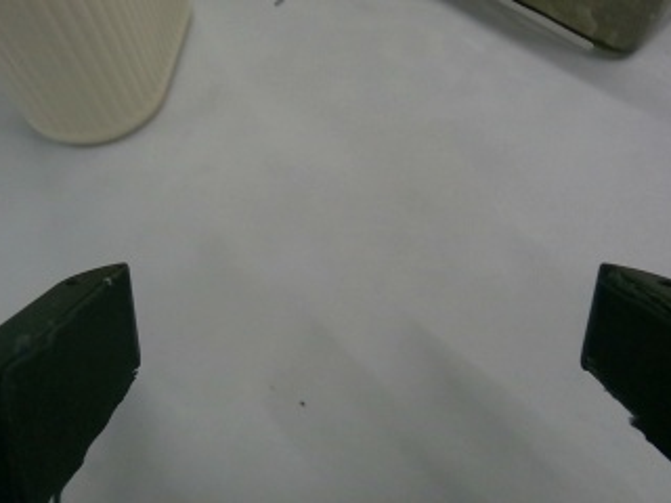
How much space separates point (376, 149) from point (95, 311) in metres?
0.120

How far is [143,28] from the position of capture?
0.149m

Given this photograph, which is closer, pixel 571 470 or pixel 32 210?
pixel 571 470

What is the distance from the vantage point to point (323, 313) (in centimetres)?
13.8

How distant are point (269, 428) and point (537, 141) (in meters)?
0.137

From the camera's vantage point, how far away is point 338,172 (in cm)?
16.2

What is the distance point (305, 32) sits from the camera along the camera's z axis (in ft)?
0.647

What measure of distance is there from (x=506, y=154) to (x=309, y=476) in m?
0.127

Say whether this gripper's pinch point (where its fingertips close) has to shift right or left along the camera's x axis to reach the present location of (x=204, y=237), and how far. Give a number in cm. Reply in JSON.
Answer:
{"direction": "left", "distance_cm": 4.8}

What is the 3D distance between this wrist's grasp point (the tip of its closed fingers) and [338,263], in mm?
34

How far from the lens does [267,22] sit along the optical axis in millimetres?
200

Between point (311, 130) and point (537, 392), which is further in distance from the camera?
point (311, 130)

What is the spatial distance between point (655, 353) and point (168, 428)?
11.2 centimetres

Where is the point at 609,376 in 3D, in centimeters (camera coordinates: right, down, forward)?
(4.8, 2.2, 8.1)

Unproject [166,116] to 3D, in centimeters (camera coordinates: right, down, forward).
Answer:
(-6.5, -5.2, 17.3)

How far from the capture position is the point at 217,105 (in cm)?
17.6

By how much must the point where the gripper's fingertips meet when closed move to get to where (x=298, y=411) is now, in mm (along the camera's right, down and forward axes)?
(-15, 38, 12)

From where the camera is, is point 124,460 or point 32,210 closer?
point 124,460

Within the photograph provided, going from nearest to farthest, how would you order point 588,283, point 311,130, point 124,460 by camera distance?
point 124,460 < point 588,283 < point 311,130

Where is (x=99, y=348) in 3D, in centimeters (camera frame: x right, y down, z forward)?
(-3.8, 1.6, 7.2)

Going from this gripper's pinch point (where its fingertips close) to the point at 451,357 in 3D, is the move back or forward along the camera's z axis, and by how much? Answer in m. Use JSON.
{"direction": "forward", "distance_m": 0.021}

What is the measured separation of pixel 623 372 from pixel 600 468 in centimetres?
6.1

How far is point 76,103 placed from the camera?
0.151 m

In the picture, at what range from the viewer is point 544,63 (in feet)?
0.625

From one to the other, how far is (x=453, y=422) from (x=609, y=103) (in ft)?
0.459

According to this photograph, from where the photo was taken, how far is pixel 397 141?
0.170 m

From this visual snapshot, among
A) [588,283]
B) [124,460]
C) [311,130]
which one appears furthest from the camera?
[311,130]
